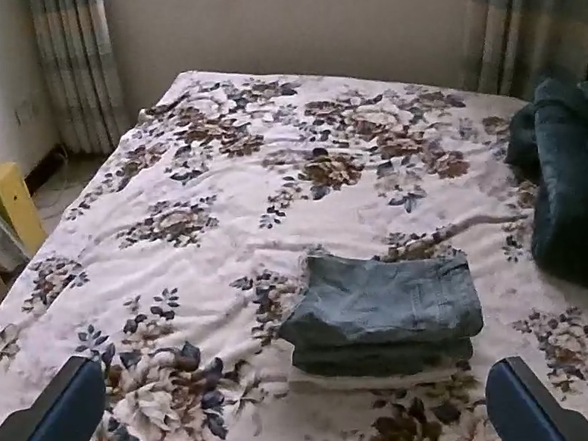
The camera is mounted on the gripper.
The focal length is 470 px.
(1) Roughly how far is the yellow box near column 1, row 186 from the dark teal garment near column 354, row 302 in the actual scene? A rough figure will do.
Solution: About 1421 mm.
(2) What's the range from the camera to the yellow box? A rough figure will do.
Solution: About 1494 mm.
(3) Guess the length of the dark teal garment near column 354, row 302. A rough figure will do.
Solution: About 294 mm.
